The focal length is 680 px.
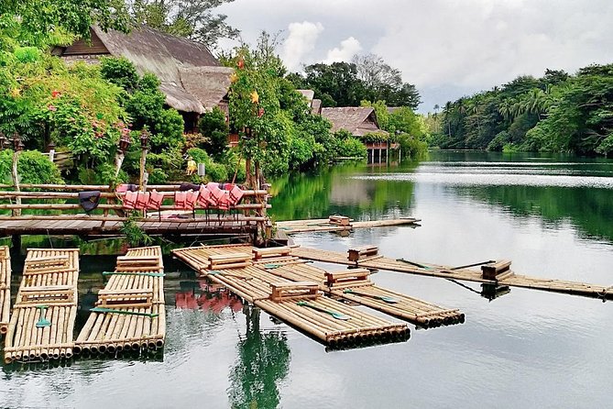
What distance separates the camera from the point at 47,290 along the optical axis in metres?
9.05

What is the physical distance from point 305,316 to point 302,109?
33.8 meters

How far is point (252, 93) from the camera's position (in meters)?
15.2

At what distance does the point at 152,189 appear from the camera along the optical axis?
46.5 feet

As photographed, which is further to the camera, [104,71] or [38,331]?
[104,71]

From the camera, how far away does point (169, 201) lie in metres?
18.5

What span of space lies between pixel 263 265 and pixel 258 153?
3.46 metres

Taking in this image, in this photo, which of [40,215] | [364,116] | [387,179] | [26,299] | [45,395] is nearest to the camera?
[45,395]

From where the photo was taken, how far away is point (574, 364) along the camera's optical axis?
8.02 m

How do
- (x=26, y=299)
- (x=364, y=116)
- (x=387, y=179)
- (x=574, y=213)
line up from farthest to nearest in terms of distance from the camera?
(x=364, y=116) → (x=387, y=179) → (x=574, y=213) → (x=26, y=299)

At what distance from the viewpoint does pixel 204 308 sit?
33.6 ft

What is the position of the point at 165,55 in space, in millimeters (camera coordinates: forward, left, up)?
(32438, 6774, 7148)

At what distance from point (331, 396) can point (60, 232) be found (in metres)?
8.11

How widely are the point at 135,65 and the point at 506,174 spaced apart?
72.4 feet

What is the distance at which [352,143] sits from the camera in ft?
176

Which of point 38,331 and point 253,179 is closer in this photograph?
point 38,331

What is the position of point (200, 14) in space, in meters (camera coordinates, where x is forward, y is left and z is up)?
(52.41, 8.24, 14.75)

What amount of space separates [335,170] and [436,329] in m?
34.6

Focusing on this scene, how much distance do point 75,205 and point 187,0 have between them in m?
41.2

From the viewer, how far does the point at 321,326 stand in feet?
28.0

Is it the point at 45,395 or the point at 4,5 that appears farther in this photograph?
the point at 4,5

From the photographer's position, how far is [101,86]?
18219 mm

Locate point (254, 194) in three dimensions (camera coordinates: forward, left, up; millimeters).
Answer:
(13961, 1079, 199)
